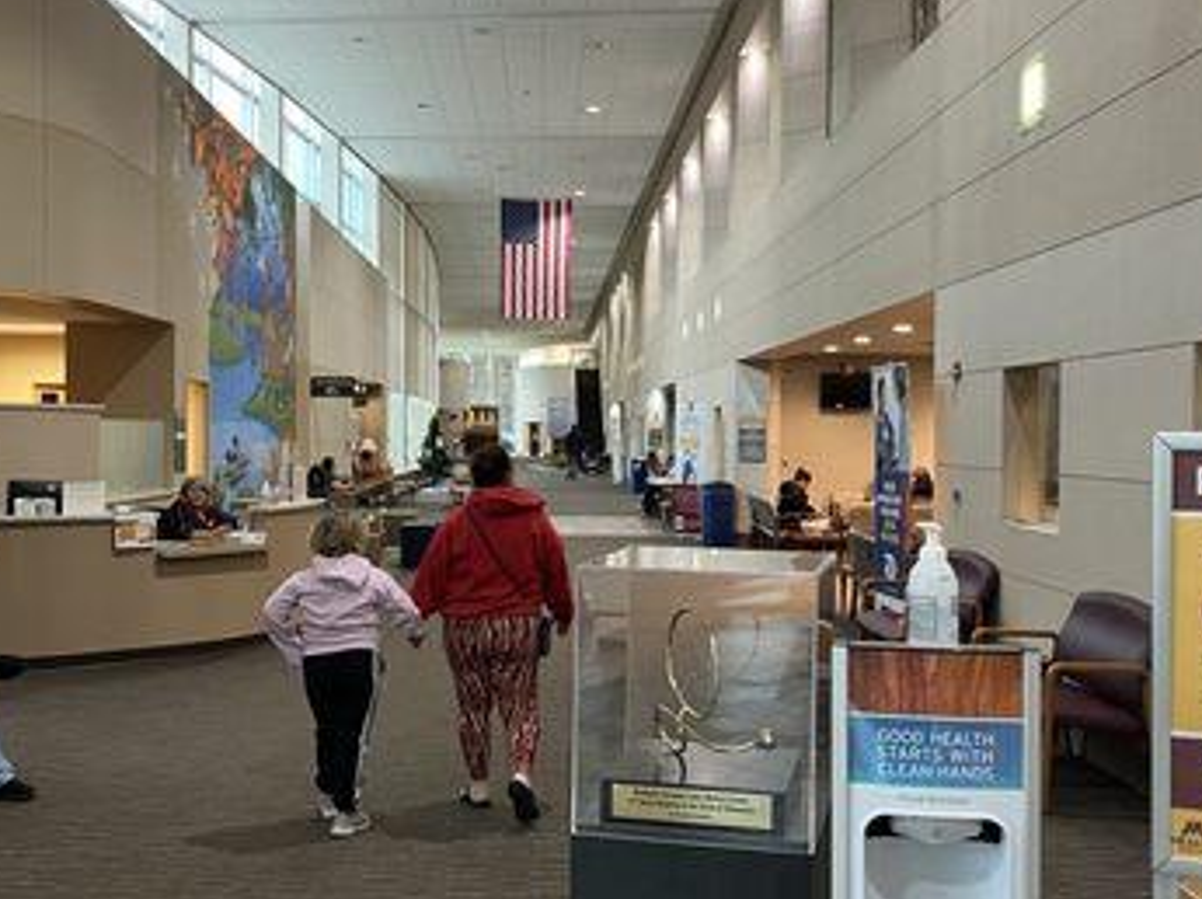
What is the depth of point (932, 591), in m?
3.020
